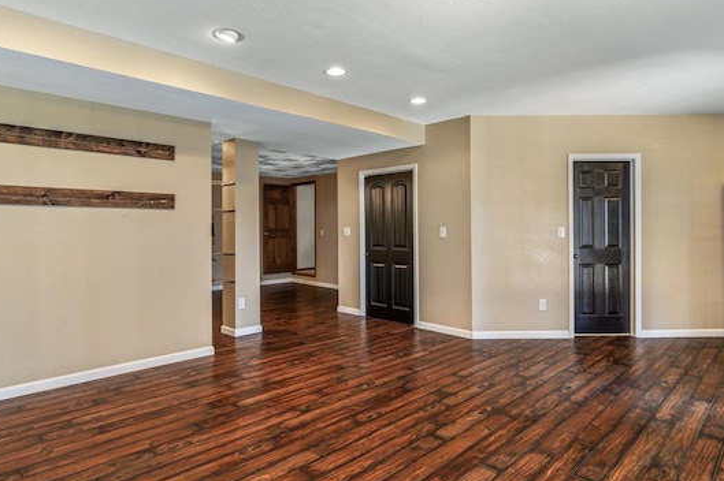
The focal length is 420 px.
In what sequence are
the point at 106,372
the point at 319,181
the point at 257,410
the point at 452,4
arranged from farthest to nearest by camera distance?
the point at 319,181 → the point at 106,372 → the point at 257,410 → the point at 452,4

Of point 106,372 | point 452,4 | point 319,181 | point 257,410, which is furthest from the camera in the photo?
point 319,181

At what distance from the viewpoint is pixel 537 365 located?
3888 millimetres

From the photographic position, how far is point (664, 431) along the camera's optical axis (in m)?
2.67

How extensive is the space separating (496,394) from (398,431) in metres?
0.98

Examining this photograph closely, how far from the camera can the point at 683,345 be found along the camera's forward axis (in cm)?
450

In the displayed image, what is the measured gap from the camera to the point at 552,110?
14.9ft

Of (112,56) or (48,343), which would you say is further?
(48,343)

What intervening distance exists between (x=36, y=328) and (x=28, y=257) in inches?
21.4

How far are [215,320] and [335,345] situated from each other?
219cm

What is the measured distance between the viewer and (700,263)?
4774 millimetres

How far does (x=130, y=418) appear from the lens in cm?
280

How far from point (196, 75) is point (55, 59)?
88 centimetres

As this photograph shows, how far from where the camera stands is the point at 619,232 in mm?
4827

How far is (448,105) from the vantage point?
4402mm

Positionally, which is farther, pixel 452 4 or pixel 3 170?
pixel 3 170

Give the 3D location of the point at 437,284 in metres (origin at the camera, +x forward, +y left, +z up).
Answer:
(5.23, -0.92, -0.54)

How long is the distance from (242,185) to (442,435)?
3.52 m

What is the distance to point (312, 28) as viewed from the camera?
2628 mm

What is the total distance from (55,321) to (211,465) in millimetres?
1951

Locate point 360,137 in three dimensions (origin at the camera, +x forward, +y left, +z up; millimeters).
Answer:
(4795, 19, 1180)

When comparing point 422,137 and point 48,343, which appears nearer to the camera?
point 48,343

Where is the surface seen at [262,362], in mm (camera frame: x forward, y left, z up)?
(3969, 936, -1140)
